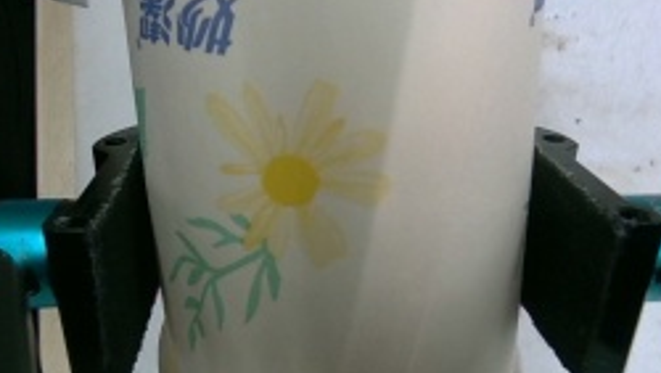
The spot at pixel <25, 339> and the spot at pixel <35, 228>: distance in mm?
approximately 24 mm

distance from the spot at pixel <321, 99> to the yellow flower seen at <297, 181> in mm?
approximately 11 mm

How far away from the viewer does the spot at pixel <638, 130> sit in mm?
approximately 223 mm

Quick check: how far is the spot at pixel <117, 353> from the spot at pixel <638, 130> in mm?
approximately 207 mm

